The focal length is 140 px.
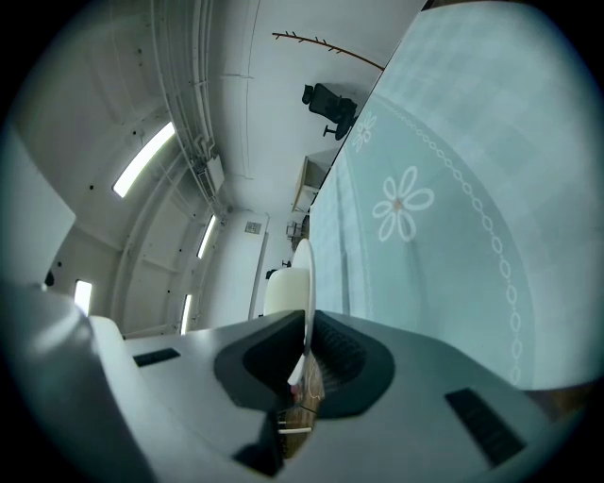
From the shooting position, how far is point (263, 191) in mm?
3868

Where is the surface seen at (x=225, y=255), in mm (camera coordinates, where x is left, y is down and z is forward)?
(2428, 442, 3920)

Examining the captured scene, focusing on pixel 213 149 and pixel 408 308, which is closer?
pixel 408 308

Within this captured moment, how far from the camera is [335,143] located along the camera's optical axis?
2.404 metres

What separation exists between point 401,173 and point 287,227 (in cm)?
458.3

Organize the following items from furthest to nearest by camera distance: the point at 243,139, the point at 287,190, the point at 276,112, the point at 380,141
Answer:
the point at 287,190 > the point at 243,139 > the point at 276,112 > the point at 380,141

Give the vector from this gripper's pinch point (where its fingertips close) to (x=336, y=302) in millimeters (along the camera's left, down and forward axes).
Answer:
(-103, 147, 328)

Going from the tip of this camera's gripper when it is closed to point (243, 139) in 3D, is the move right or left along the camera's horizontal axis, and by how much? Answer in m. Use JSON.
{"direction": "left", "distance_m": 1.290}

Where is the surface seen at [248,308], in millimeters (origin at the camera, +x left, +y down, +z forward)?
(1607, 1881, 3602)

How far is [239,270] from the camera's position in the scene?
3.882 meters

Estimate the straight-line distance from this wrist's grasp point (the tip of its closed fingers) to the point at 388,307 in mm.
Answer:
216

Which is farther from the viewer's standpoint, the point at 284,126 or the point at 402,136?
the point at 284,126

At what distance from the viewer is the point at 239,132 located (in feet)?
7.655

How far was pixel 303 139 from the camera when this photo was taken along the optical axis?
94.65 inches

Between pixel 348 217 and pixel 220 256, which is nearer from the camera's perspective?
pixel 348 217

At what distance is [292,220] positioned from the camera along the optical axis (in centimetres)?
485.7

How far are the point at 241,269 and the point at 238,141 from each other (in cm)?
328.0

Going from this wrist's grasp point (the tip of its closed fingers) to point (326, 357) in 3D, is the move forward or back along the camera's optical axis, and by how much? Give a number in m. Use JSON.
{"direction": "back", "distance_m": 0.024}

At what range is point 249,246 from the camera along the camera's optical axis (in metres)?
4.210

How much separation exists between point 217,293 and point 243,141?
3.901 m

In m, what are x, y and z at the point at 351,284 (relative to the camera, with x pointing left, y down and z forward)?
(-0.122, 0.120, 0.370)

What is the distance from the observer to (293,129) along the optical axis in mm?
2249

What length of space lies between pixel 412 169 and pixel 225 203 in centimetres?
507.4

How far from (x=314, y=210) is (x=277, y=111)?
7.759ft

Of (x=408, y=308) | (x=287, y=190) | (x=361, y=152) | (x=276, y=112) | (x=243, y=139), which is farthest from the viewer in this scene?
(x=287, y=190)

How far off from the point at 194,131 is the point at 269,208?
9.595ft

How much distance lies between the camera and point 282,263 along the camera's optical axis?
4.260 metres
